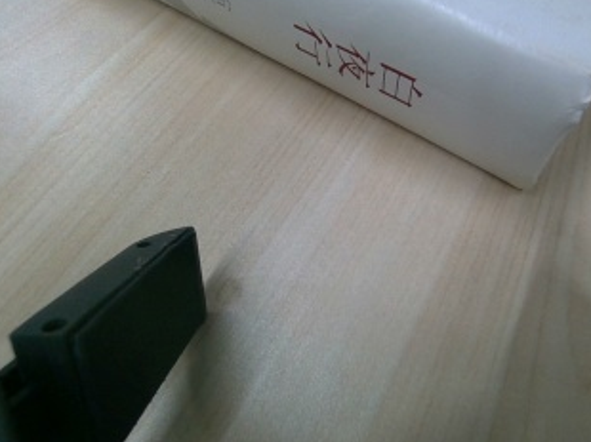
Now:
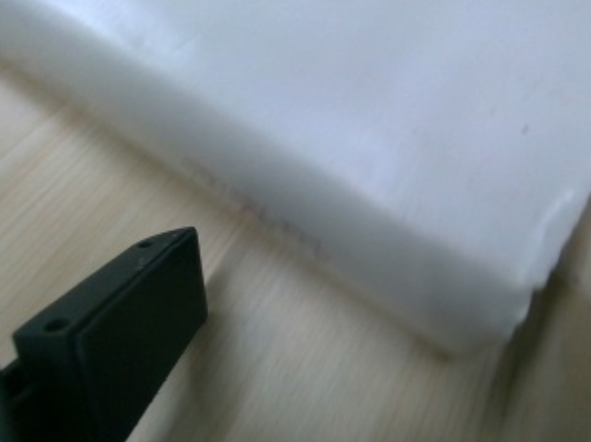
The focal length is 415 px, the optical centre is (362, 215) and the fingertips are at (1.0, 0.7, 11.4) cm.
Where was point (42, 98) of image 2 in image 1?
[142, 6]
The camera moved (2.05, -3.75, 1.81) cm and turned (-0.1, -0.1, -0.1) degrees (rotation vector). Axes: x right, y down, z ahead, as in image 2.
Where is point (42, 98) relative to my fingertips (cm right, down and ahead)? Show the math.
Same point in image 1: (142, 6)
Lens distortion: small
Without the rotation = (142, 6) rotated by (0.1, 0.1, 0.1) degrees = (143, 5)
Parallax in x = 143 - 42 = 101 px
Pixels from centre = 143 - 362 = -219 px
Depth = (focal length * move right - pixels from centre * move ahead) / parallax = (415 * 2.05 - (-219) * 1.81) / 101 = (850.75 - (-396.39)) / 101 = 1247.14 / 101 = 12.3 cm
Right of the camera ~ -9.6 cm
Down from the camera ~ -3.6 cm
Offset = (right, down, depth) - fingertips = (-9.6, -3.6, 12.3) - (1.0, 0.7, 11.4) = (-10.6, -4.3, 0.9) cm
Between the fingers? no
